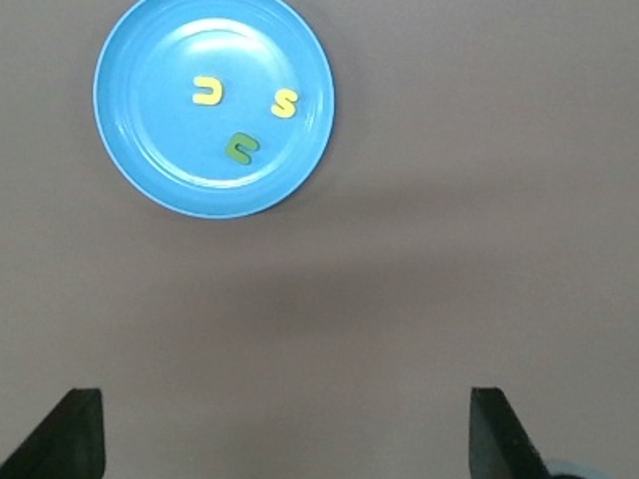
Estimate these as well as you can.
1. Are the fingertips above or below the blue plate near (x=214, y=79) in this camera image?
below
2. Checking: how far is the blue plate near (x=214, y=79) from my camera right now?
approximately 52.3 cm
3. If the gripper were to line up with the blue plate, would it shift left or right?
left
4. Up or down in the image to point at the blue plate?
up
